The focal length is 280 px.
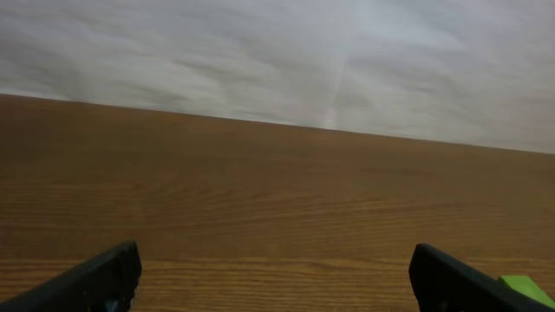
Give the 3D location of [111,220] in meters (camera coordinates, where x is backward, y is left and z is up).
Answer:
(-0.322, 0.186, -0.074)

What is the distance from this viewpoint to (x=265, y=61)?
58.1 cm

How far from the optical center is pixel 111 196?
355mm

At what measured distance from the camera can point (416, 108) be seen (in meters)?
0.686

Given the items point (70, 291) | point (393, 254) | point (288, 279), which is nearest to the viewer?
point (70, 291)

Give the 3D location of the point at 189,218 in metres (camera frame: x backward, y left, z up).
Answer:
(-0.346, 0.102, -0.077)

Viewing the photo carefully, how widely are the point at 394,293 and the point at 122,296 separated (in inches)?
11.80

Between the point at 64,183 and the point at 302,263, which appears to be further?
the point at 64,183

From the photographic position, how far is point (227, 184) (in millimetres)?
420

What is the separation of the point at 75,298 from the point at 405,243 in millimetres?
393

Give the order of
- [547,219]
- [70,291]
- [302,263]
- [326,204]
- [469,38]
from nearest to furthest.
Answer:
[70,291], [302,263], [326,204], [547,219], [469,38]

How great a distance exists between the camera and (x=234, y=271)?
0.961 ft

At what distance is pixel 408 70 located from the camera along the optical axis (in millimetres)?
631

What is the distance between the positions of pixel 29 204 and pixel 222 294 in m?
0.250

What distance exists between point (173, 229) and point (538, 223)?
599mm

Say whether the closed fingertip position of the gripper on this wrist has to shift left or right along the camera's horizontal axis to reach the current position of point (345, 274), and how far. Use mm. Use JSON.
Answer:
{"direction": "right", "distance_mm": 82}

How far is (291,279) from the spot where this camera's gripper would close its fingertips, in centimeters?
22.3

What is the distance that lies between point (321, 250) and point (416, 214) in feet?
0.649

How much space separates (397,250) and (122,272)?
35.7 cm

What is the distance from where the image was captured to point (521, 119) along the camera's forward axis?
0.745m

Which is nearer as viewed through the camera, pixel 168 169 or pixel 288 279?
pixel 288 279

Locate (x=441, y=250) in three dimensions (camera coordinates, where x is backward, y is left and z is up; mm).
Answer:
(-380, -231, -128)

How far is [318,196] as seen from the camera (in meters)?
0.437

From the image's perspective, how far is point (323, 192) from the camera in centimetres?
44.7

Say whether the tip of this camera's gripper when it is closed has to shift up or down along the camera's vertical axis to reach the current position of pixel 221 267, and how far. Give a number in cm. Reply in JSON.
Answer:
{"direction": "down", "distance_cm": 8.1}

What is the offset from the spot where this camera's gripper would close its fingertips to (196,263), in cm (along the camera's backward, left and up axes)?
(-19.6, 8.0, -7.6)
